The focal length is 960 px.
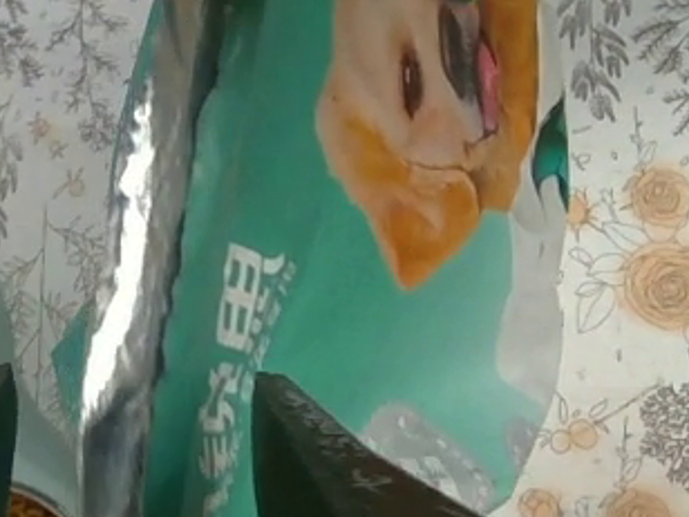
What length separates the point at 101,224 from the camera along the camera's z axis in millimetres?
494

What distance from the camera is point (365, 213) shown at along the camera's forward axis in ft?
0.656

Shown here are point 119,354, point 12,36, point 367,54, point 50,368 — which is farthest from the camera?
point 12,36

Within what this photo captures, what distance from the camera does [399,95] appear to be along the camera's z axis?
20.5cm

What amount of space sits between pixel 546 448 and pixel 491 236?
0.225 metres

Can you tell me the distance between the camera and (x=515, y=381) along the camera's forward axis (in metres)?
0.290

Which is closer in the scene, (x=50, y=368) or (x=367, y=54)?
(x=367, y=54)

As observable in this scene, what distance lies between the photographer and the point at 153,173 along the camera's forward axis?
0.398 feet

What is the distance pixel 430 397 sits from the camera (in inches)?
9.69

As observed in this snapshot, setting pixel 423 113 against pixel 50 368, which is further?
pixel 50 368

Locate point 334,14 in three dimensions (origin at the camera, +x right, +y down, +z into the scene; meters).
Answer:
(-0.003, -0.045, 0.183)

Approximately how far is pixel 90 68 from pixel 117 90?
0.022m

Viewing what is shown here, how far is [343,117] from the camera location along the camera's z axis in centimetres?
19.0

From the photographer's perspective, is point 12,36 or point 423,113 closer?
point 423,113

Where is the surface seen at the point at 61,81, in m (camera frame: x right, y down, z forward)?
(-0.156, -0.098, 0.515)

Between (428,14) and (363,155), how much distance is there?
45 mm

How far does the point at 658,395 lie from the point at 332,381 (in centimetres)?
28.8

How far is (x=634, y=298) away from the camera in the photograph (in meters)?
0.468

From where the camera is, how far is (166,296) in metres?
0.122

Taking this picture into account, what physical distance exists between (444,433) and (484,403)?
25 millimetres

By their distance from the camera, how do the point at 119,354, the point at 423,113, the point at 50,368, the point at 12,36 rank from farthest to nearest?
the point at 12,36 → the point at 50,368 → the point at 423,113 → the point at 119,354

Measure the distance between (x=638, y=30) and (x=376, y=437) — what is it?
0.335 m

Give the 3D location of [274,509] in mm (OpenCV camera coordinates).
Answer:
(-7, 24, 91)
